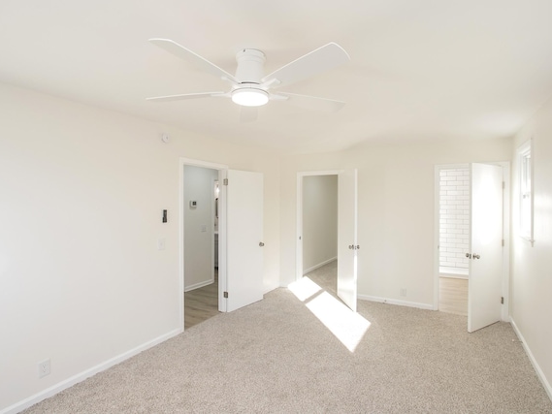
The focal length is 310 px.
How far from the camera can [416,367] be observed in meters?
2.71

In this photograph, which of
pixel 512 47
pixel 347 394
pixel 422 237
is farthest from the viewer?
pixel 422 237

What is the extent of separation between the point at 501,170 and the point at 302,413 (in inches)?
142

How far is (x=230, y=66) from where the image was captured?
191 cm

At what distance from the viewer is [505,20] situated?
4.55 feet

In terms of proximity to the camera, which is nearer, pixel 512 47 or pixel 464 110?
pixel 512 47

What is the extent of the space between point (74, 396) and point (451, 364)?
10.4 feet

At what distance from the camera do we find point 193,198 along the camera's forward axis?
5391mm

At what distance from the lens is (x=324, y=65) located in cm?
135

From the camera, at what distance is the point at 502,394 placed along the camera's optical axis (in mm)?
2337

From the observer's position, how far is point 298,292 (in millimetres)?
5036

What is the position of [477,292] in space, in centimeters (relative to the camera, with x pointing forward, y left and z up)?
(350, -233, -98)

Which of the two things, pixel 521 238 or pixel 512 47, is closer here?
pixel 512 47

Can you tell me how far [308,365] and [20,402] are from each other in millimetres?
2196

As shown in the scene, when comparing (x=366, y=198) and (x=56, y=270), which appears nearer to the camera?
(x=56, y=270)

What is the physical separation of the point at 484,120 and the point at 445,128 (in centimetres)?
39

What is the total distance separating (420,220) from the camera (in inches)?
168

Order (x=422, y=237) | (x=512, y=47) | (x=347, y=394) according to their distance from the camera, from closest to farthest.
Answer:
(x=512, y=47) → (x=347, y=394) → (x=422, y=237)

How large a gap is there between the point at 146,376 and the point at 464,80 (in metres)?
3.37

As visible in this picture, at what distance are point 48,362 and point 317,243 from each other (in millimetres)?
5266

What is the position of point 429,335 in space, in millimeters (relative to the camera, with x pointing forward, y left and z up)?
(3365, -1694, -1424)

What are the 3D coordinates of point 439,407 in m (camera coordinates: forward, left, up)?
(2.19, -1.18, -1.44)

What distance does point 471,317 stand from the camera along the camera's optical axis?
3465mm
